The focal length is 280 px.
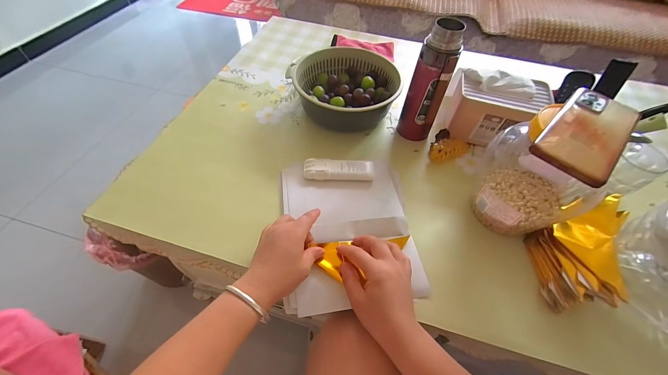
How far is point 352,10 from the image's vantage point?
47.56 inches

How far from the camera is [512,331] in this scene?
0.392 metres

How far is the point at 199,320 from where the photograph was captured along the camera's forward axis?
11.39 inches

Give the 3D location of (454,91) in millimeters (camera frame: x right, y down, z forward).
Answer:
(263, -209, 617)

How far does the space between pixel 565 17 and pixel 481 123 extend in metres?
0.983

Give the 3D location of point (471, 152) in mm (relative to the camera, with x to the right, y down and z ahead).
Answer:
(283, -73, 582)

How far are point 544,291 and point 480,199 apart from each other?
0.501 ft

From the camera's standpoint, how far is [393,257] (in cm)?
38.5

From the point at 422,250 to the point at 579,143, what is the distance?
241 mm

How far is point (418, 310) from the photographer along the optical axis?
402 millimetres

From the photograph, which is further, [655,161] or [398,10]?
[398,10]

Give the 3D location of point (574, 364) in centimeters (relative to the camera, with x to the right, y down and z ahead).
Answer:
(31.5, 23.2, 37.0)

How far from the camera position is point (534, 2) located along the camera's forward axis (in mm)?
1217

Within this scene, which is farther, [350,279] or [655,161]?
[655,161]

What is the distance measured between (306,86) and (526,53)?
105.7 cm

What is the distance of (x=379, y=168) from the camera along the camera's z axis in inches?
20.84

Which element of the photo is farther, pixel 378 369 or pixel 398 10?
pixel 398 10

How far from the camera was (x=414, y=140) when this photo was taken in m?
0.591

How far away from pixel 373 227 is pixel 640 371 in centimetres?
38.6

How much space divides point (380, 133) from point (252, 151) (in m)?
0.266

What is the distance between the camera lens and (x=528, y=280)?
0.420 meters

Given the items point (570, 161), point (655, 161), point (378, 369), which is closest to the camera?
point (570, 161)

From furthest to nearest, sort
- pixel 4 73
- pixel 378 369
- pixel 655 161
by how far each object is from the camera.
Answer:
pixel 4 73
pixel 655 161
pixel 378 369
